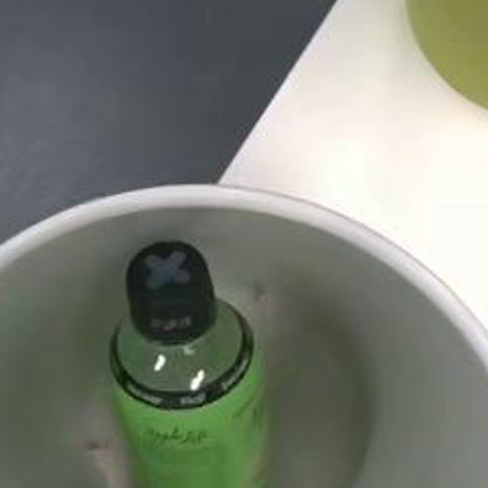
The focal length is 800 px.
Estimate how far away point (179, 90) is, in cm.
101.1
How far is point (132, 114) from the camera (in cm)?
101.4
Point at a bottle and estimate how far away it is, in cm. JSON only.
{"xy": [191, 403], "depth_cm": 30.2}
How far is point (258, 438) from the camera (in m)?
0.339
